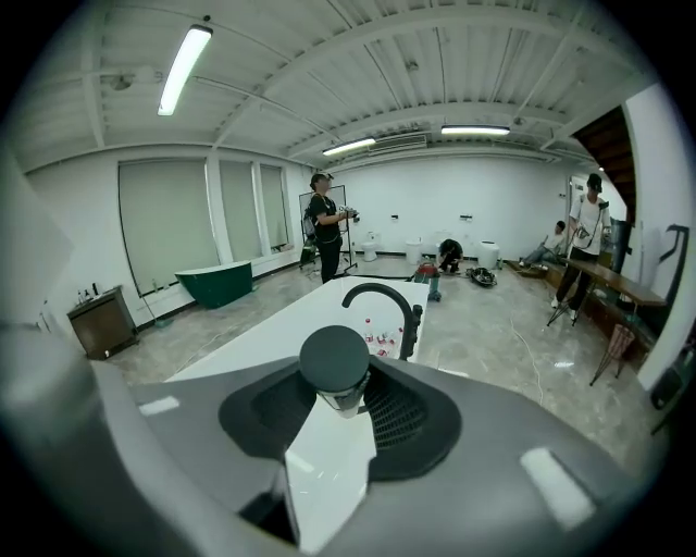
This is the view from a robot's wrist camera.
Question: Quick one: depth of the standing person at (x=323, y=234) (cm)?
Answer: Its depth is about 200.3 centimetres.

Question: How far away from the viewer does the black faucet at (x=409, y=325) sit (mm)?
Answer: It's about 412 millimetres away.

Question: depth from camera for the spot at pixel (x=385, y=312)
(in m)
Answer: The camera is 1.146 metres from the spot at pixel (x=385, y=312).

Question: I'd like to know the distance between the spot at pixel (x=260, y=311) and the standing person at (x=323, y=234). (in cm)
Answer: About 140.9 centimetres.

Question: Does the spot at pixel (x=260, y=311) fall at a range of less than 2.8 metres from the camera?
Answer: Yes

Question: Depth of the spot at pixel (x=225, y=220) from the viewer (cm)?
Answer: Its depth is about 279.8 centimetres.

